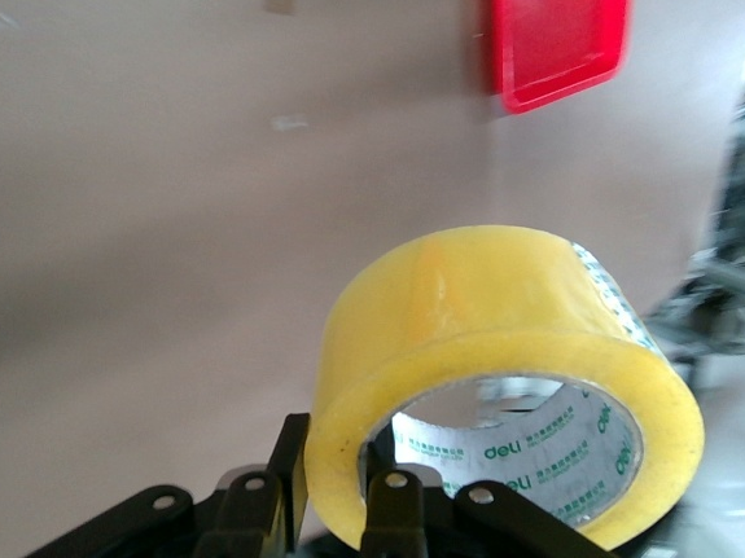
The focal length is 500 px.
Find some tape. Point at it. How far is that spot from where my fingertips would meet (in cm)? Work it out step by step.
Where the fingertips would meet: at (339, 442), depth ≈ 16.4 cm
Tape: at (483, 304), depth ≈ 12.0 cm
Forward = object depth − fingertip depth = 12.0 − 16.4 = -4.4 cm
Right of the fingertips ≈ 3.7 cm
Down from the fingertips ≈ -5.0 cm
Distance = √(forward² + right² + down²) = √((-4.4)² + 3.7² + (-5.0)²) = 7.6 cm
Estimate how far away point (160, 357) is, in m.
0.520
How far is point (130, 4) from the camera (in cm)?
40.0
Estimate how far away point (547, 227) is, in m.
0.840
